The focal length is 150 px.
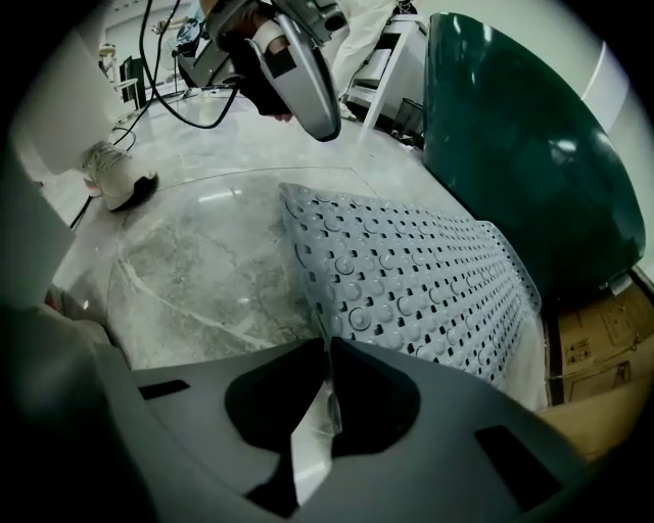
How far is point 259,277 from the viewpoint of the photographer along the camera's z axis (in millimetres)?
130

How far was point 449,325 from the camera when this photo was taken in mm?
150

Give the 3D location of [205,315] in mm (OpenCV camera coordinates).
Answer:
(-97, 42, 101)

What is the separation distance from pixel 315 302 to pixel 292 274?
3.3cm

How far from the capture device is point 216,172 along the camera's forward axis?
0.189m

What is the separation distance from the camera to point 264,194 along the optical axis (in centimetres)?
18.6

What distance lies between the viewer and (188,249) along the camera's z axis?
121 millimetres

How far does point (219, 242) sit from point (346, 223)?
0.146 m

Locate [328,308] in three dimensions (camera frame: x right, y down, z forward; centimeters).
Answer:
(0.1, 4.2, 13.7)

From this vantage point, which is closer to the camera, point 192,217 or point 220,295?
point 220,295

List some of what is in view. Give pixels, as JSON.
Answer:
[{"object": "shoe", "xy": [111, 173]}]

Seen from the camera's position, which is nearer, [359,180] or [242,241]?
[242,241]

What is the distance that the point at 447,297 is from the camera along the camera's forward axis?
0.171m

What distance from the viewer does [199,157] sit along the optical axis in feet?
0.661

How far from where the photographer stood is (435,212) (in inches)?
11.49

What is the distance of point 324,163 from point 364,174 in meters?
0.088

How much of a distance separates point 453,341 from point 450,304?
48 millimetres

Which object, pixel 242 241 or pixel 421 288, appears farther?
pixel 421 288
